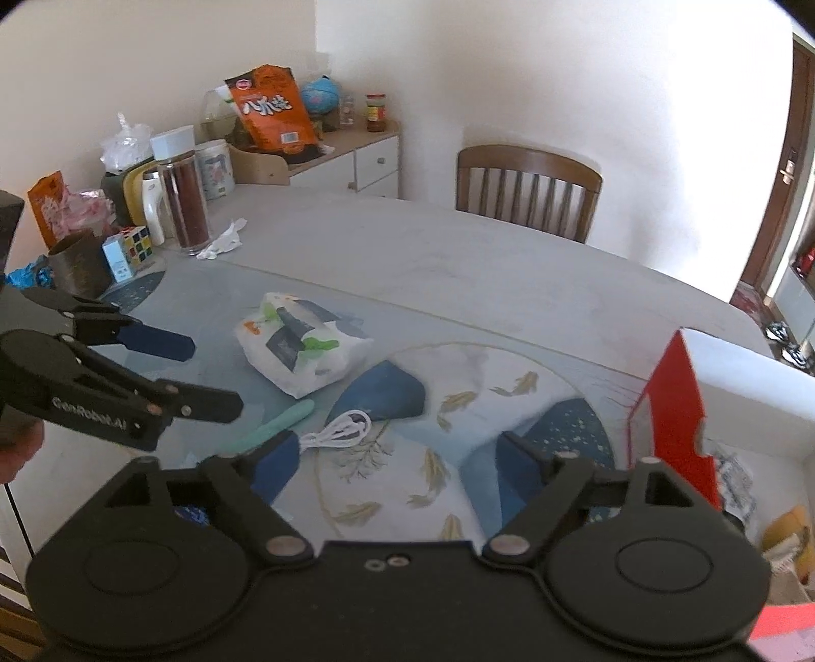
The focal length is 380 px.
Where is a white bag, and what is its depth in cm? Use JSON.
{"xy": [304, 348], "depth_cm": 32.2}
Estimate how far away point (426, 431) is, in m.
0.303
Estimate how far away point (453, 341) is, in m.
0.384
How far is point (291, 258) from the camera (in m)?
0.512
